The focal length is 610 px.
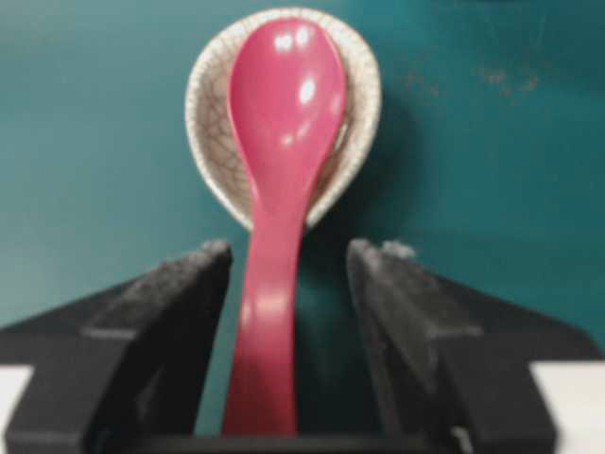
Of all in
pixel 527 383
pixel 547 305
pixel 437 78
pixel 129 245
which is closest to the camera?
pixel 527 383

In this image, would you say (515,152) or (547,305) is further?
(515,152)

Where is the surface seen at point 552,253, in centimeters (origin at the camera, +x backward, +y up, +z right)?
(-19.1, -0.6, 7.9)

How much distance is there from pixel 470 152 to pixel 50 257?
5.77 inches

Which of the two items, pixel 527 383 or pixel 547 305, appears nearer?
pixel 527 383

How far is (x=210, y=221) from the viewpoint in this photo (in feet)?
0.677

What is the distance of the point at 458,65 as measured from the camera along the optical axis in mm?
233

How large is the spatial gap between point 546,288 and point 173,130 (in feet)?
0.459

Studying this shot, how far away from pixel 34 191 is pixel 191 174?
0.056 m

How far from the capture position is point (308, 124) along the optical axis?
0.197m

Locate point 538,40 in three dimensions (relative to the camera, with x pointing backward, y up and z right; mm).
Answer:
(-237, 76, 93)

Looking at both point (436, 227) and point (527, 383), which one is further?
point (436, 227)

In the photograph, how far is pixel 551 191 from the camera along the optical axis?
0.665 feet

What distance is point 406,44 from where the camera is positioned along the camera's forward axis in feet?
0.790

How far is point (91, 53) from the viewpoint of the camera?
0.252 metres

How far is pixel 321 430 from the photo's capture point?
0.169m

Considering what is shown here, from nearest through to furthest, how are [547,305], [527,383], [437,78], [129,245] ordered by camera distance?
[527,383] < [547,305] < [129,245] < [437,78]

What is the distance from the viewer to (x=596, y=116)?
21.6 centimetres

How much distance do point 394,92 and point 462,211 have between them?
0.056 m

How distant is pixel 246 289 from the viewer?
0.550 feet

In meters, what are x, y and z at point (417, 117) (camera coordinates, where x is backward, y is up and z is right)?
(-0.222, 0.043, 0.043)

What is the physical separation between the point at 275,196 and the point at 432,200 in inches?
2.20
